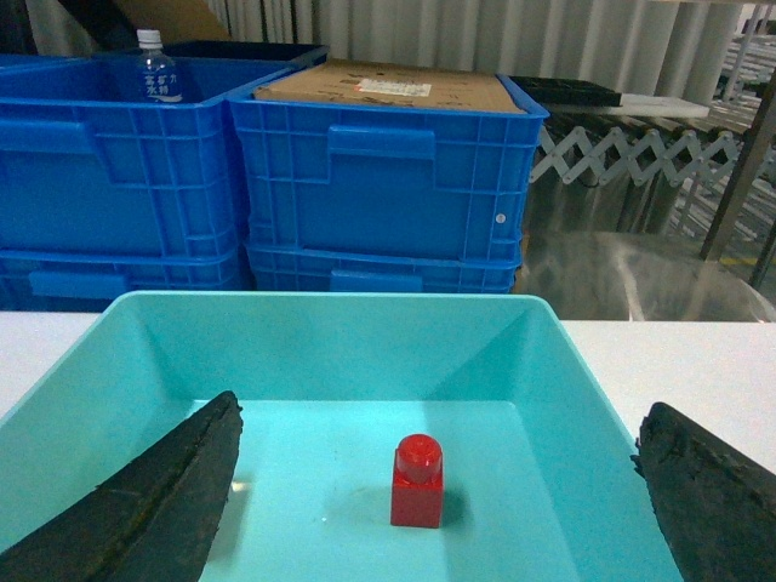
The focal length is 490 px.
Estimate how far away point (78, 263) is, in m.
0.514
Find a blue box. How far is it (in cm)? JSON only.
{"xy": [326, 340], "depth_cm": 37.7}
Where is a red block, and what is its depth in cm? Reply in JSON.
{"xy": [417, 483], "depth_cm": 28.4}
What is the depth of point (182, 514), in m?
0.077
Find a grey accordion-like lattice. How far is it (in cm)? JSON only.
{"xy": [618, 157], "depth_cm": 122.6}
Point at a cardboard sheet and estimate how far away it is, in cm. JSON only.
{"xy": [395, 89], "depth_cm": 62.6}
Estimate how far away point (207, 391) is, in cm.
39.5
